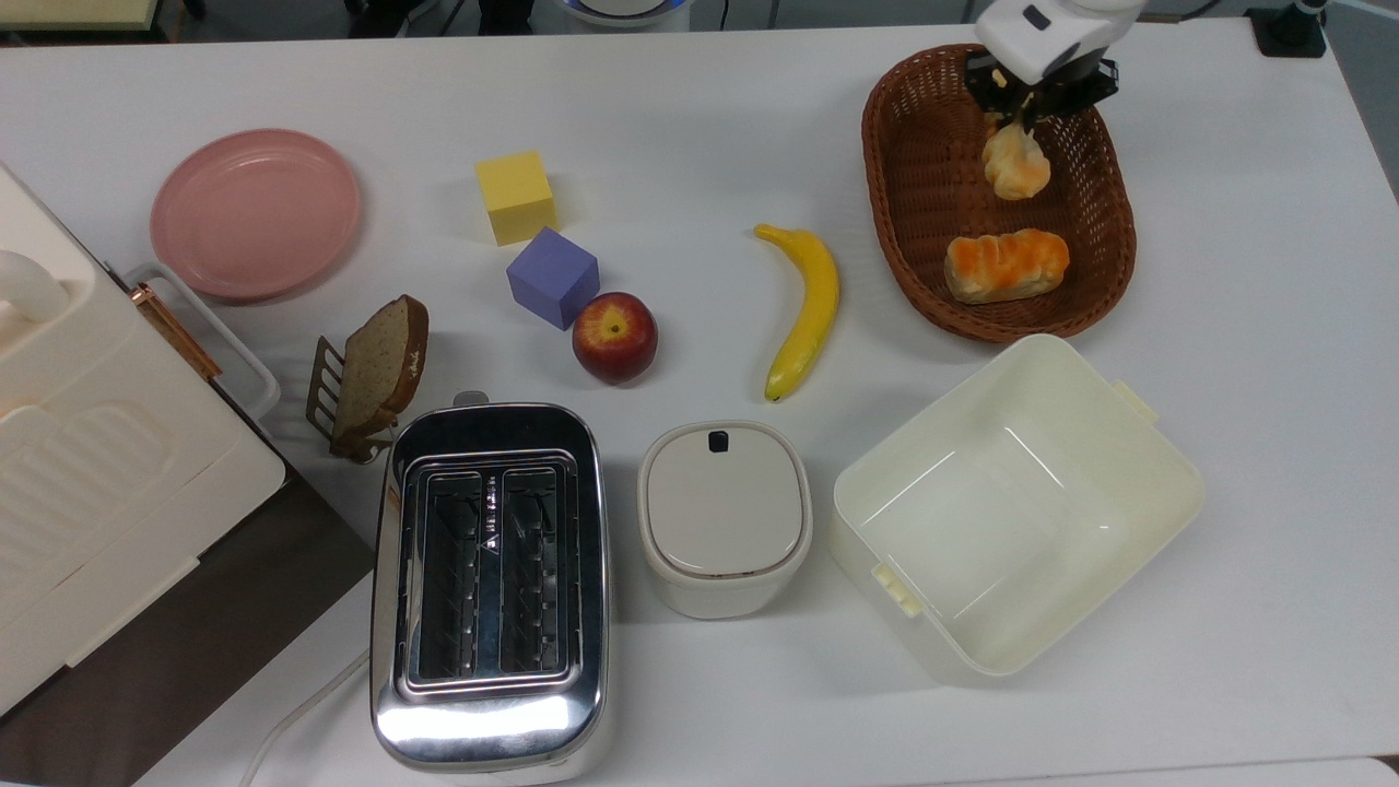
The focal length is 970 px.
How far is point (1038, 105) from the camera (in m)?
0.87
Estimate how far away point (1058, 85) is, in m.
0.82
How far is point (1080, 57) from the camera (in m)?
0.76
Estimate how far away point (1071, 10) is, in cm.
70.3
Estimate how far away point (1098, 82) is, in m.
0.84
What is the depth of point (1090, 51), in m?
0.75
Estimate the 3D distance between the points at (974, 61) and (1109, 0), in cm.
16.0
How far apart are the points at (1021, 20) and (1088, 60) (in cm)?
9.1
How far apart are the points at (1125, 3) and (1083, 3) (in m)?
0.03
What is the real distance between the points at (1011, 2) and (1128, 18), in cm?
8.6
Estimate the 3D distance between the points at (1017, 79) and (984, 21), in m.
0.13
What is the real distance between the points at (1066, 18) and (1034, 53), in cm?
3.2
